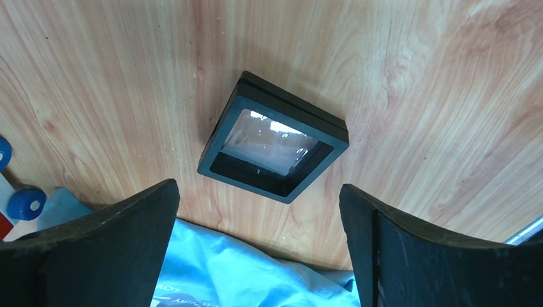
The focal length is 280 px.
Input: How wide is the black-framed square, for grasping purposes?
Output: roughly 6.9 centimetres
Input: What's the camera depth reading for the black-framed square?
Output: roughly 16.8 centimetres
